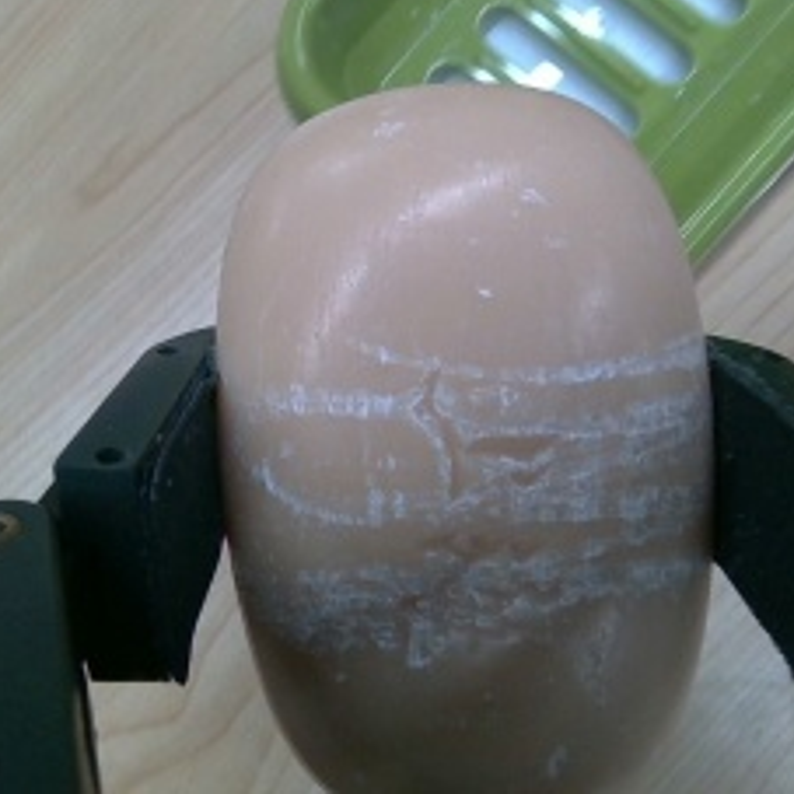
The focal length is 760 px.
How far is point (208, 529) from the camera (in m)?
0.080
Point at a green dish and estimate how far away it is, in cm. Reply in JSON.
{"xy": [718, 50], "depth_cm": 16.1}
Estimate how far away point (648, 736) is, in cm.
7.9
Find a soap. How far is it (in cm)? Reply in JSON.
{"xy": [466, 393], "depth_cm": 6.7}
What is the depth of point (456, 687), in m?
0.072
